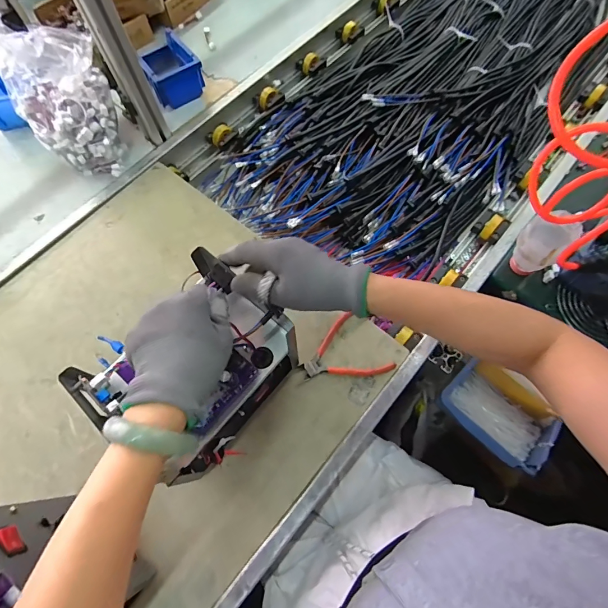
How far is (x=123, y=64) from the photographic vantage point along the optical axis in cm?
60.3

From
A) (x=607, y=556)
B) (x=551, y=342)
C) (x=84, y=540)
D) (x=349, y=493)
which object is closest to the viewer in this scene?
(x=607, y=556)

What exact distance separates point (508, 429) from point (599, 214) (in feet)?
1.160

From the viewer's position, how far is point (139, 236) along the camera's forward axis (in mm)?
667

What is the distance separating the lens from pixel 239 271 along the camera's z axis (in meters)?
0.427

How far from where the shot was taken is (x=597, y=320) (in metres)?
0.568

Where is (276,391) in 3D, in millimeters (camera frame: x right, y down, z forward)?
(-40, 128, 545)

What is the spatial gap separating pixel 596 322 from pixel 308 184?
547 mm

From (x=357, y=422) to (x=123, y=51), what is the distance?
0.679 m

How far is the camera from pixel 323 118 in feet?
2.628

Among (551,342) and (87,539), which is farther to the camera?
(551,342)

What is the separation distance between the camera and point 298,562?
1.798 feet

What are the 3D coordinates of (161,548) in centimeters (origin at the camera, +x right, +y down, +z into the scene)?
(-19.1, 32.7, 49.7)

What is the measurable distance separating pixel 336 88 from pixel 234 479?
0.810 m

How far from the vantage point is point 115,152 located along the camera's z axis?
2.310ft

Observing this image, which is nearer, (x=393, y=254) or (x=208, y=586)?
(x=208, y=586)

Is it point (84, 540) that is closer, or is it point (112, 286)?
point (84, 540)

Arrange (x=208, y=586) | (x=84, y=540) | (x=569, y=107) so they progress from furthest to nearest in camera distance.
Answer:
(x=569, y=107), (x=208, y=586), (x=84, y=540)

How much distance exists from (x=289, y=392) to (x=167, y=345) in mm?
278

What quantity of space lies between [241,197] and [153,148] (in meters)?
0.195

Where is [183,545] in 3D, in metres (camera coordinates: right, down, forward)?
(-0.162, 0.324, 0.498)

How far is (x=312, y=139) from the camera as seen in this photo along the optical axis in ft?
2.536

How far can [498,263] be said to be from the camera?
0.601 meters
